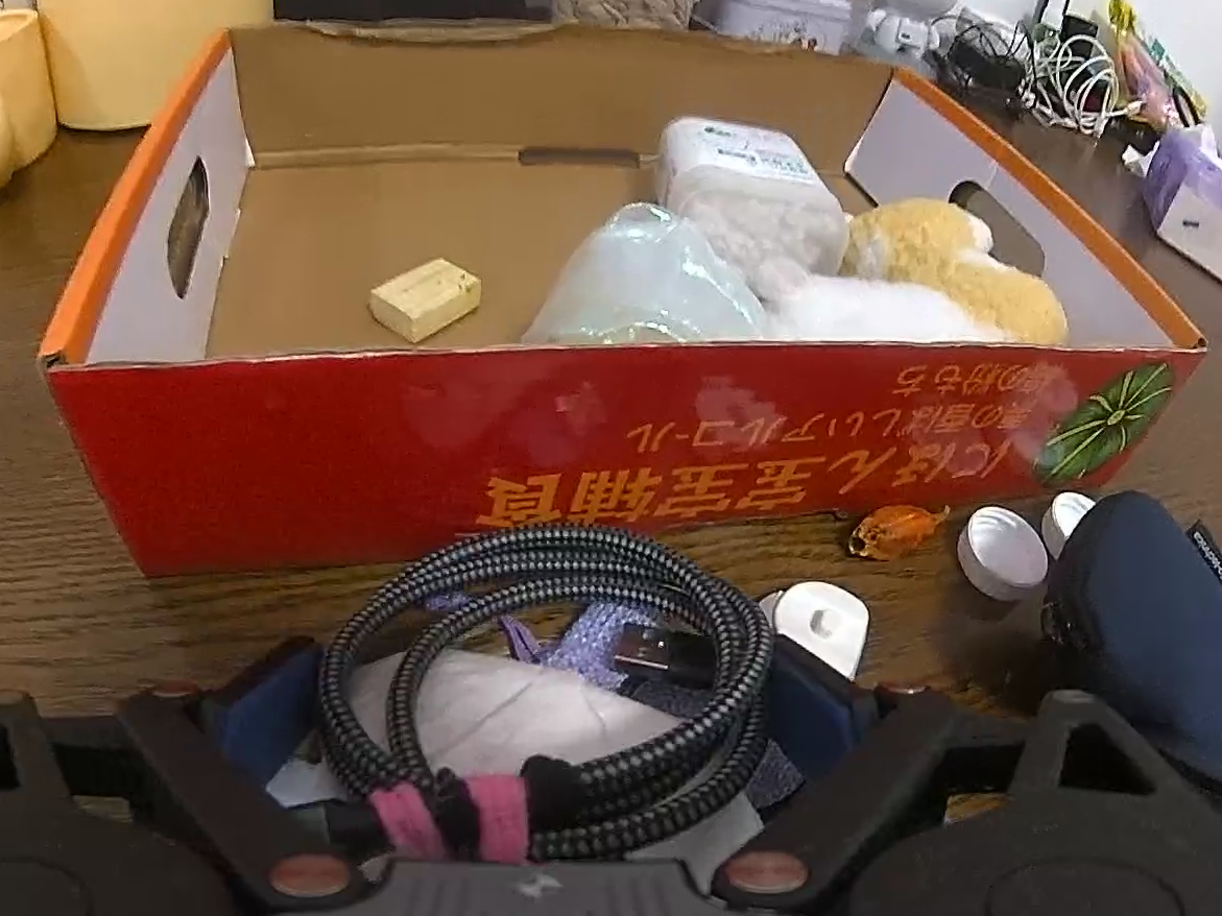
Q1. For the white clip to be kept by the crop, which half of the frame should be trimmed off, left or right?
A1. left

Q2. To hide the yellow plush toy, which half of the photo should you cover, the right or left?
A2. right

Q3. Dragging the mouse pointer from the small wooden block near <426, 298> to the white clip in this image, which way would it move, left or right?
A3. right

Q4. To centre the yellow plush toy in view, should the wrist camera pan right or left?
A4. right

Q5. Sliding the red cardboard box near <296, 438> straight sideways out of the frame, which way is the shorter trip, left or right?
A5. left

